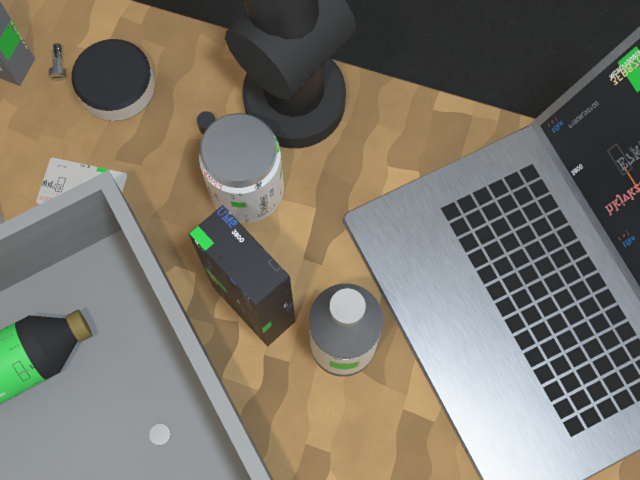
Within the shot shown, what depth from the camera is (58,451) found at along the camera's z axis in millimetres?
917

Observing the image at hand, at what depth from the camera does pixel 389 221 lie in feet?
3.20

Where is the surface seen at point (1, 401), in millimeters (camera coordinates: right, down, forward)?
(-305, 155, 897)

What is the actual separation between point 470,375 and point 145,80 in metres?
0.46

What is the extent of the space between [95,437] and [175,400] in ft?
0.28

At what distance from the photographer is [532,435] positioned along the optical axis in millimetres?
912

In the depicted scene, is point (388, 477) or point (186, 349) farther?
point (388, 477)

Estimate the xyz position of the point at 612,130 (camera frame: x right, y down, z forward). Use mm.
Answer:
(291, -109, 932)

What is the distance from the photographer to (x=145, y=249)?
85.5 centimetres

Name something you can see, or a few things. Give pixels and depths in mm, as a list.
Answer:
- cap (205,120): 1001 mm
- coin (159,434): 920 mm

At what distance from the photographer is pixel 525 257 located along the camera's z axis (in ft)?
3.16

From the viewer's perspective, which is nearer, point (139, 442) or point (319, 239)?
point (139, 442)

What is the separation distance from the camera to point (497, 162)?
0.99m

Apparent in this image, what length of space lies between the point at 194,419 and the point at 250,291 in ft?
0.69

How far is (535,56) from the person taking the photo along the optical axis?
1.73 m

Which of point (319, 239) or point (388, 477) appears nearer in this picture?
point (388, 477)

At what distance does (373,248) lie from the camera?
3.174 ft

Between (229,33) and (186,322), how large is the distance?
266 millimetres
